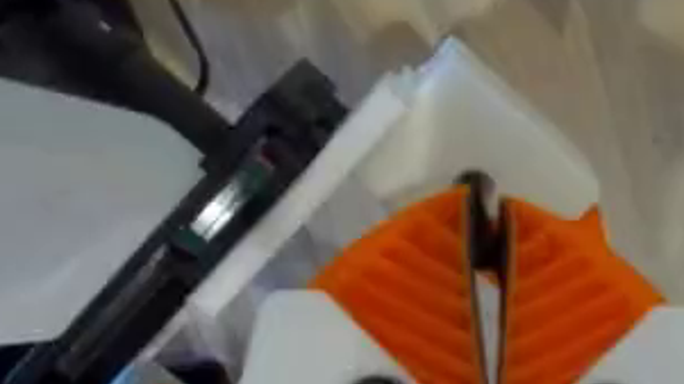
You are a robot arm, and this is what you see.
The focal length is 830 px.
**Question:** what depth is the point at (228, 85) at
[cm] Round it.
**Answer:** 40

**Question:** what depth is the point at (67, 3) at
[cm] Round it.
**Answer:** 21

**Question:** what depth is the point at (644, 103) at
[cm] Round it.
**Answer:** 36

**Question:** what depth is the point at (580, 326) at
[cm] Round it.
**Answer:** 16

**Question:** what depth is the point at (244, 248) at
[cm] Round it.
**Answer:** 20

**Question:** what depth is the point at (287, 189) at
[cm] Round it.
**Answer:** 20

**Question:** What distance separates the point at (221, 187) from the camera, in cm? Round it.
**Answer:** 20

